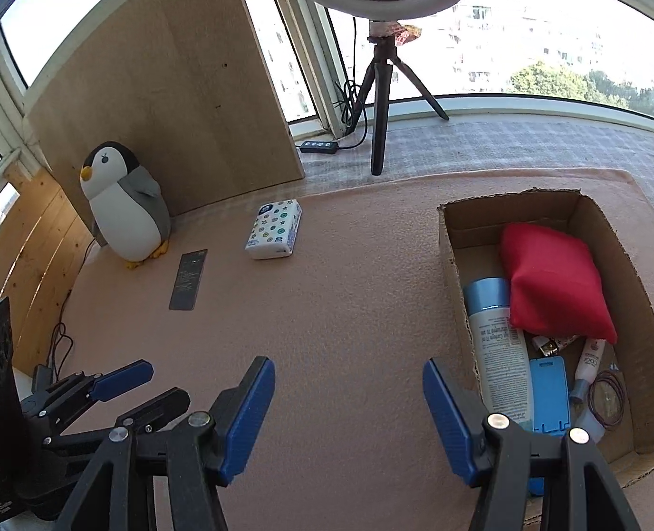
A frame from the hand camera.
What's the camera's distance to the small pink-and-white tube near <590, 361>? I need it in millimetres. A rough figure will do. Answer: 155
Tell me the distance from the viewpoint to the red pouch near <555, 280>. I need it in millimetres. A rough figure will do. Answer: 172
Distance of the pink blanket near <337, 328> relative to the small pink-and-white tube near <590, 361>? I need it in millimetres. A rough figure will do. Answer: 233
The blue cap near <487, 295> from the blue flat case near <549, 393>, distance? I need it in millimetres. A rough figure will do. Answer: 96
Distance, the dark flat card near <188, 279> to the patterned tissue pack near <275, 229>? I need it in millimetres. A rough figure will do. Answer: 152
